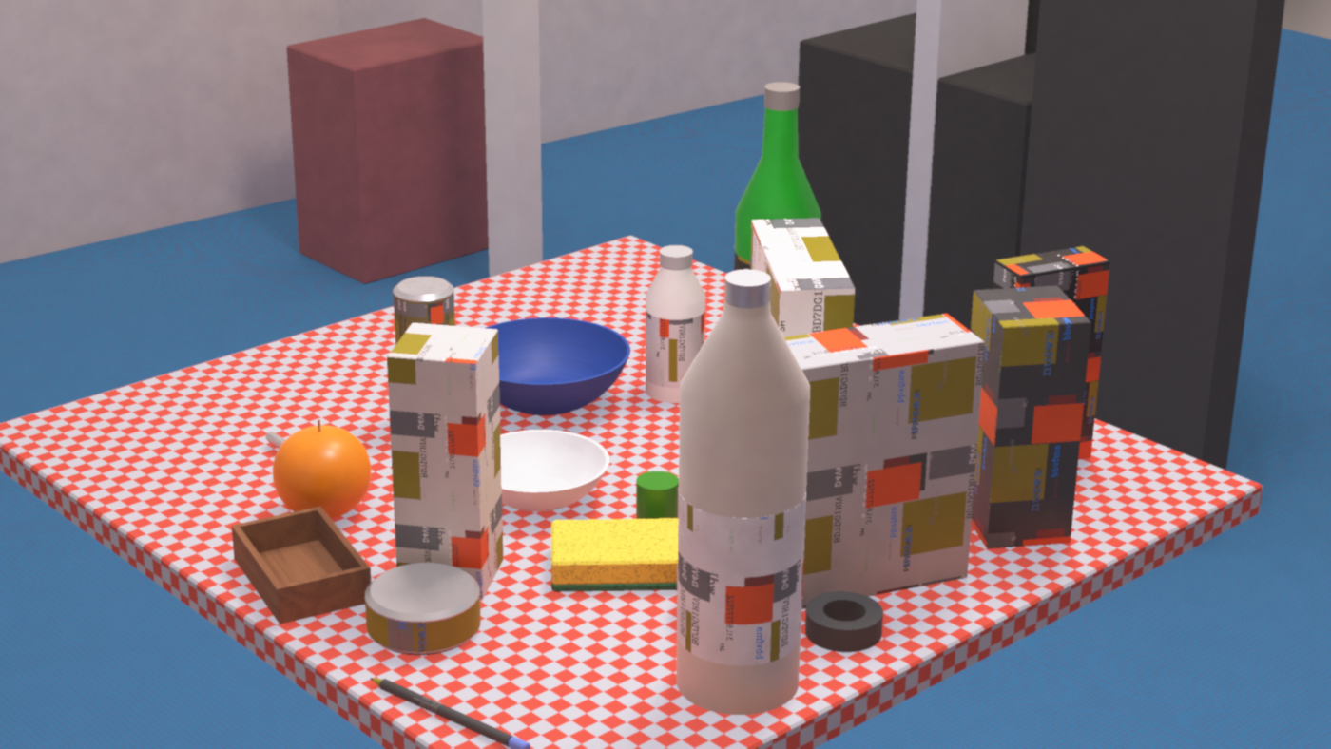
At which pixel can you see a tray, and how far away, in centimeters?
(300, 564), 170.4 centimeters

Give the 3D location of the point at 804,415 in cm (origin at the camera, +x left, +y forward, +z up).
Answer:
(-9.3, 145.1, -2.8)

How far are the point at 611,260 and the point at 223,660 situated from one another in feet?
3.472

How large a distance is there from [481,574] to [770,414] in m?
0.332

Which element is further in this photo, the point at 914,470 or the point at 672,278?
the point at 672,278

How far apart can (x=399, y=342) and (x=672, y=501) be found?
275 mm

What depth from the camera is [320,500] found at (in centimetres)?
174.3

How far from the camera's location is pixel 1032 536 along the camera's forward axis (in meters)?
1.744

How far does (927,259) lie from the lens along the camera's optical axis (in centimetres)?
378.0

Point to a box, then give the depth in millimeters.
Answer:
[447, 449], 1612 millimeters

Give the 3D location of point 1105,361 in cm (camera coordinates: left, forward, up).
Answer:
(-69.5, 342.1, 2.0)

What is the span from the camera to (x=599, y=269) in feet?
7.584

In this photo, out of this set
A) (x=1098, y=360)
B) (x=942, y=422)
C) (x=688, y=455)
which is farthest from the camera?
(x=1098, y=360)

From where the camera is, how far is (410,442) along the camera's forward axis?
1.616 meters

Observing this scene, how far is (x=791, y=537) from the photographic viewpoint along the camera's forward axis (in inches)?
58.11

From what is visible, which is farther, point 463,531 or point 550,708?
point 463,531

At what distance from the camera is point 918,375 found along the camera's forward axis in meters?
1.608

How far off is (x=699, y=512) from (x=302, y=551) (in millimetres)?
407

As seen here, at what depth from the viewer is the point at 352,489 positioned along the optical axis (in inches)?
68.99
